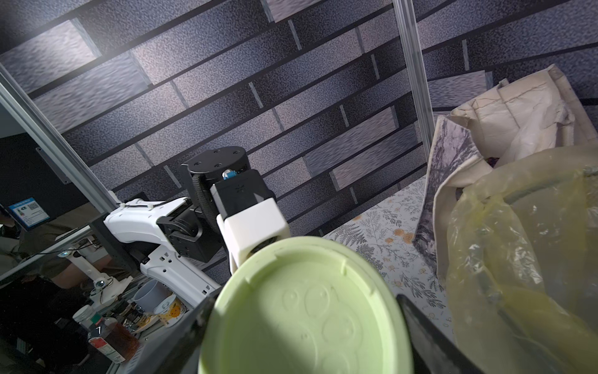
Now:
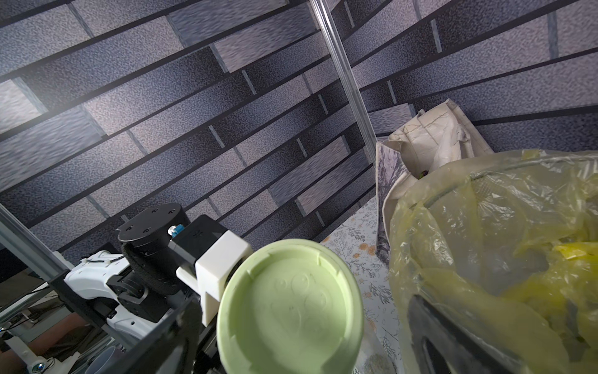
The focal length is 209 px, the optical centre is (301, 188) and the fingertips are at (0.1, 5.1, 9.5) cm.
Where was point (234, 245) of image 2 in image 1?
[270, 217]
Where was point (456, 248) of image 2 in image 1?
[544, 264]
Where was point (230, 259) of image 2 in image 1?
[260, 234]
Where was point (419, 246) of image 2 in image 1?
[494, 251]
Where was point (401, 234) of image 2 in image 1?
[469, 233]
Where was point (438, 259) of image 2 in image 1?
[517, 273]
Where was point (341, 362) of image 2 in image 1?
out of view
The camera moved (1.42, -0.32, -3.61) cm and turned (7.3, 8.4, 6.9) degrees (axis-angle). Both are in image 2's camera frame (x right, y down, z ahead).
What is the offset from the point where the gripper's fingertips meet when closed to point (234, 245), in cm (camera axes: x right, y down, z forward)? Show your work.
Match in image 1: (270, 217)
Lens distortion: small, but non-square pixels can throw off triangulation
Depth by eye ~ 13.6 cm
Right of the camera ~ -4.3 cm
Down from the camera ~ 3.4 cm
From the fingertips = (right, down, depth) - fingertips = (-4.3, 3.4, 13.6) - (0.1, 5.1, 9.5) = (-4.4, -1.7, 4.1) cm
Between the fingers? no
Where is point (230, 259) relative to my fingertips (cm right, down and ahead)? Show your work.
Match in image 1: (260, 234)
Lens distortion: small, but non-square pixels can throw off triangulation
Depth by eye ~ 12.9 cm
Right of the camera ~ -4.4 cm
Down from the camera ~ 4.1 cm
From the fingertips = (right, down, depth) - fingertips = (-4.4, 4.1, 12.9) - (0.1, 5.1, 9.5) = (-4.5, -1.0, 3.4) cm
Between the fingers? no
